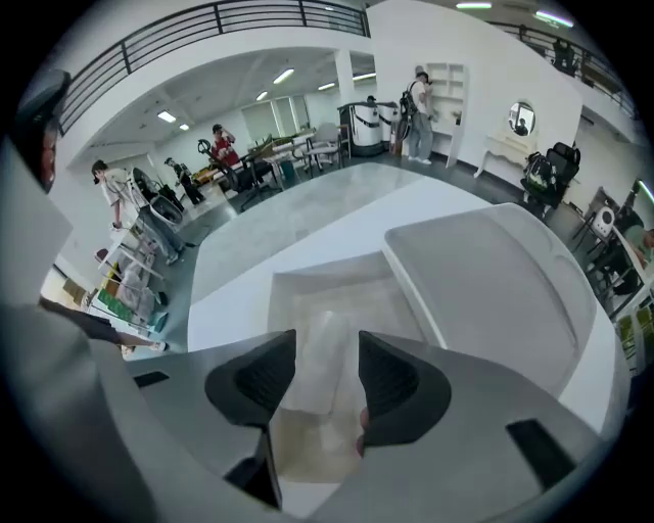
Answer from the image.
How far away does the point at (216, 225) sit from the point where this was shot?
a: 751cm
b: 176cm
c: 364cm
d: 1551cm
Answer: b: 176cm
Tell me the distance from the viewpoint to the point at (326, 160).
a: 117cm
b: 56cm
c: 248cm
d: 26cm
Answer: c: 248cm
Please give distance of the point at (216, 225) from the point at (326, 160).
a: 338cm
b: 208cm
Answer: b: 208cm
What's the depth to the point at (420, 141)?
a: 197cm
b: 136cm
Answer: a: 197cm
